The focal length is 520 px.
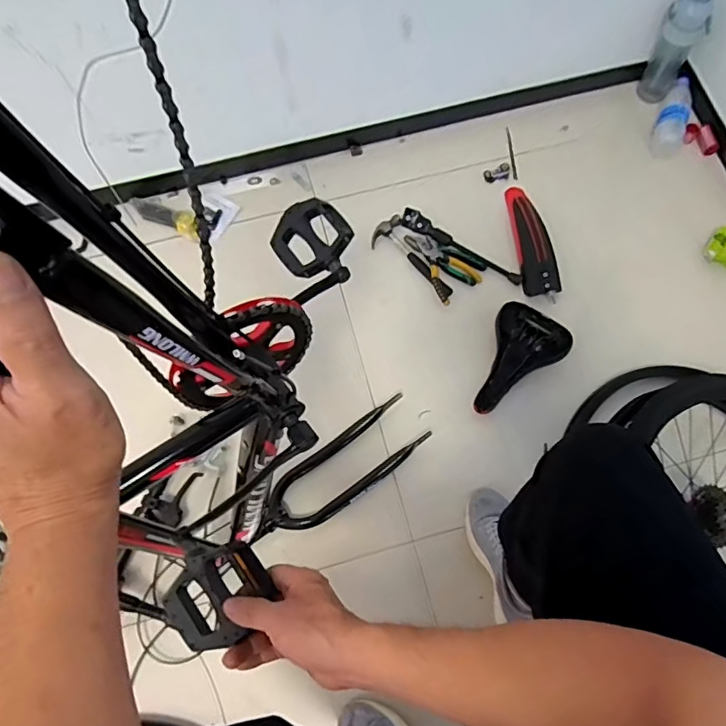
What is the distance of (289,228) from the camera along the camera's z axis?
67.5 centimetres

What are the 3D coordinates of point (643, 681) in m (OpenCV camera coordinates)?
(0.166, 0.188, 0.270)

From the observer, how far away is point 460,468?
983mm

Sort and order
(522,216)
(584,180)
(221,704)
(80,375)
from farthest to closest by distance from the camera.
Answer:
(584,180) > (522,216) > (221,704) > (80,375)

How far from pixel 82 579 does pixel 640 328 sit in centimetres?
124.4

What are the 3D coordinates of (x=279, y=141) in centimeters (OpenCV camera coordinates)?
(-16.8, -45.4, 116.7)

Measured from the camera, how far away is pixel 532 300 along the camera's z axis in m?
1.09

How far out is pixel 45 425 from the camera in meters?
0.23

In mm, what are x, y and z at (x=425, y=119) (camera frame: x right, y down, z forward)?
(149, -547, 1253)

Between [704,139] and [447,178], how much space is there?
0.59m

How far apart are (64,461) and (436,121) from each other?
1.22 m

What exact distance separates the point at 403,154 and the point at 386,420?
2.155 ft

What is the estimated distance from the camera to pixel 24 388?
0.23m

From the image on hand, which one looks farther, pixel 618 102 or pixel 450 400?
pixel 618 102

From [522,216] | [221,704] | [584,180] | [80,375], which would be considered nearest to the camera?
[80,375]

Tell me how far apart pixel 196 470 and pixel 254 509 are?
0.25 m

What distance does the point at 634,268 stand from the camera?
119.3 cm

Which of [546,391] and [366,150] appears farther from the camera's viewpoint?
[366,150]

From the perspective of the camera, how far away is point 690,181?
1182 millimetres

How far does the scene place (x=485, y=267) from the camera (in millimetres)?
1134

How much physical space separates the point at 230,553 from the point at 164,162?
0.97 metres

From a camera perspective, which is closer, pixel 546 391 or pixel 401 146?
pixel 546 391

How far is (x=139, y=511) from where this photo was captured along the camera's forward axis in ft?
3.15
